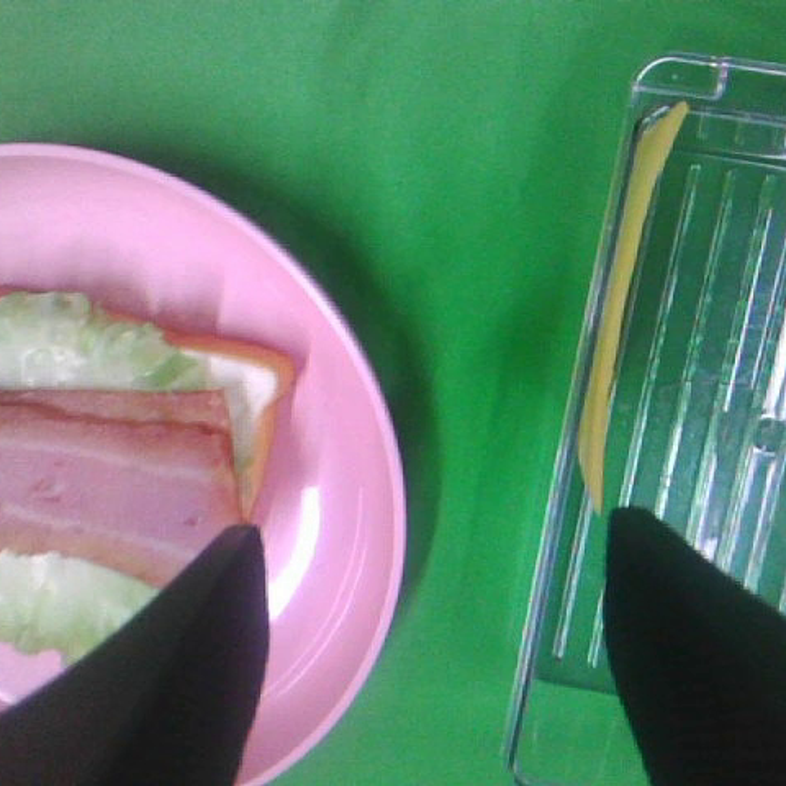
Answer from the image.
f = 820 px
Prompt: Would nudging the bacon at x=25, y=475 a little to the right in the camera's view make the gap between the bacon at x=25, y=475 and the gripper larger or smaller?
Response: smaller

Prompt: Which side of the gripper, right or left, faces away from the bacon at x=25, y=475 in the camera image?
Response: right

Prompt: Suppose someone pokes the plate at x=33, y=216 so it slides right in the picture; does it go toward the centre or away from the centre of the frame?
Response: toward the centre

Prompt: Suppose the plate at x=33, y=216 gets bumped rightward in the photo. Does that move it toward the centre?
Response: yes

